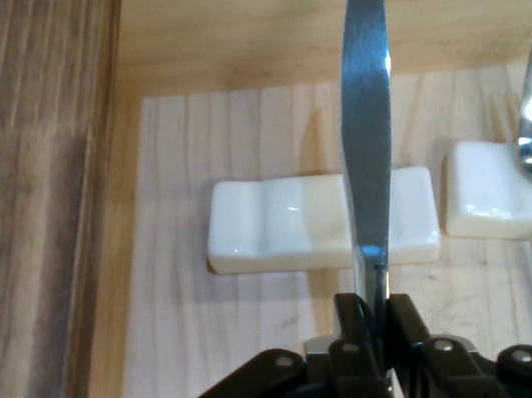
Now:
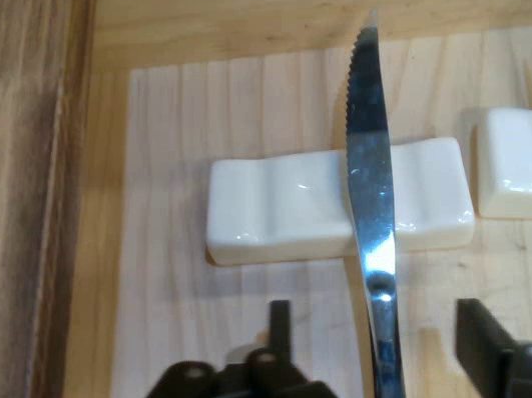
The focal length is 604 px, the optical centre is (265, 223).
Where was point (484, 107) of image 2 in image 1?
[453, 139]
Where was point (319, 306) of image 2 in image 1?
[305, 312]
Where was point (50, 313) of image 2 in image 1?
[80, 317]
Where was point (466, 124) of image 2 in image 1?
[438, 153]
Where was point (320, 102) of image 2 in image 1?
[310, 131]
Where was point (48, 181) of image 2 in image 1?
[79, 210]
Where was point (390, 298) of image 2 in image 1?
moved
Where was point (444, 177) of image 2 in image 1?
[415, 201]
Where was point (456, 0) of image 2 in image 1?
[430, 44]
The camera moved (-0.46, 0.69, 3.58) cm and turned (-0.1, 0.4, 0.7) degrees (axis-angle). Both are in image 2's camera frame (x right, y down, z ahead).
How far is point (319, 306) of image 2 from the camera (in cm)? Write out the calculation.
In image 1: (305, 312)
Lens distortion: small
With the camera's turn undone = (305, 312) rotated by (0.1, -0.4, -0.7) degrees = (302, 310)
Disparity in x = 302 - 319 = -17 px
Pixels from centre = 302 - 265 = 37 px
Depth = (focal length * move right - pixels from centre * move ahead) / disparity = (604 * (-0.46) - 37 * 3.58) / (-17) = (-277.84 - 132.46) / (-17) = -410.3 / (-17) = 24.1 cm
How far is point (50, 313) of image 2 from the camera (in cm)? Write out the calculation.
In image 1: (80, 317)
Lens distortion: small
With the camera's turn undone = (80, 317) rotated by (0.1, -0.4, -0.7) degrees = (77, 318)
Disparity in x = 77 - 50 = 27 px
Pixels from centre = 77 - 265 = -188 px
Depth = (focal length * move right - pixels from centre * move ahead) / disparity = (604 * (-0.46) - (-188) * 3.58) / 27 = (-277.84 - (-673.04)) / 27 = 395.2 / 27 = 14.6 cm
